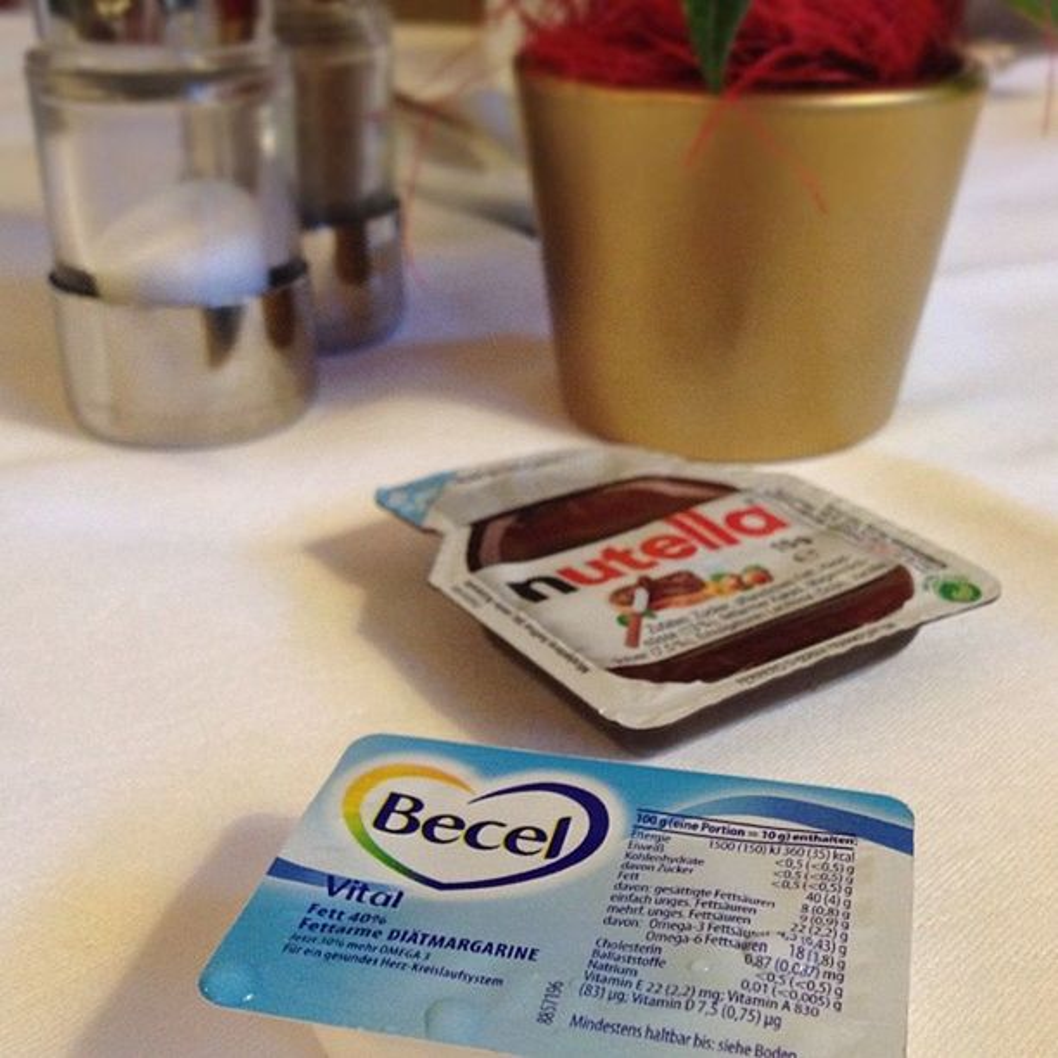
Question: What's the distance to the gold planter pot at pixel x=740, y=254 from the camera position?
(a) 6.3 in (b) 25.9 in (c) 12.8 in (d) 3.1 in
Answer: (c)

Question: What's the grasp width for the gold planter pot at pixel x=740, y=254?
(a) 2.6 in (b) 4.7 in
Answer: (a)

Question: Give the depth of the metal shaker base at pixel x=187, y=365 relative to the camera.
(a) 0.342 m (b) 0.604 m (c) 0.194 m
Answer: (a)

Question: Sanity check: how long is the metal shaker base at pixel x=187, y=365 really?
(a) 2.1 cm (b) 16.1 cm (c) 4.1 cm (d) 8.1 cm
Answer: (c)

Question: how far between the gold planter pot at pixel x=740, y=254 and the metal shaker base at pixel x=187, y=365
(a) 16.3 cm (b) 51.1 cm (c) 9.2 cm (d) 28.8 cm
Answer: (c)

